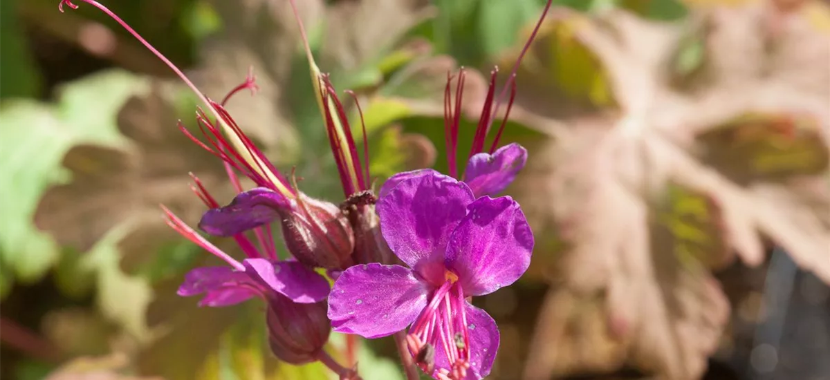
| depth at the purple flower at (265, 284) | 13.3 cm |
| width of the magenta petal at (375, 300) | 0.8 cm |
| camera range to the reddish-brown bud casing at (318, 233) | 13.3 cm |
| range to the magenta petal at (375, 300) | 12.4 cm |
